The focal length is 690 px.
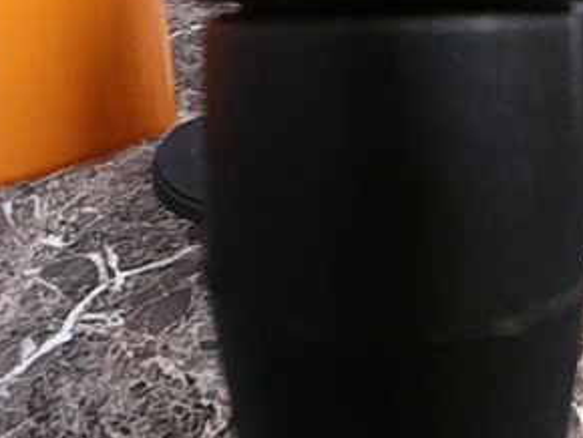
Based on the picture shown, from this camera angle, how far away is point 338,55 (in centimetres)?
3.3

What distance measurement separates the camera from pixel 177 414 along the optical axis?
270 millimetres

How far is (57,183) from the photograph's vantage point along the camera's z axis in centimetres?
39.5

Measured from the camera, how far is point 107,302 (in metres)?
0.319

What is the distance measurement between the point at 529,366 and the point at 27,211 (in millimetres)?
370

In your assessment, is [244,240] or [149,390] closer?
[244,240]

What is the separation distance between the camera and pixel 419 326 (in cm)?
3.6

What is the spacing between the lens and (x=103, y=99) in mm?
66

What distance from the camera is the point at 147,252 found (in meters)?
0.350

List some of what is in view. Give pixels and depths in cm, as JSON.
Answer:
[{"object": "holder", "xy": [177, 175], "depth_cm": 38.2}]

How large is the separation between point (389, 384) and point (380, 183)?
0.038ft

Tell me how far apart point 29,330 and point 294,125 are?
29.8 centimetres

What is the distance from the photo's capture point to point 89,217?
0.369m

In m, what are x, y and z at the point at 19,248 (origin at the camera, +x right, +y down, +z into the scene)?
(-0.144, 0.012, 0.346)

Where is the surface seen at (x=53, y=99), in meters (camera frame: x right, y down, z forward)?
(-0.023, -0.012, 0.062)

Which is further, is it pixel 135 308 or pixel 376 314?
pixel 135 308

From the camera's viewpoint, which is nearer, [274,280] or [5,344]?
[274,280]
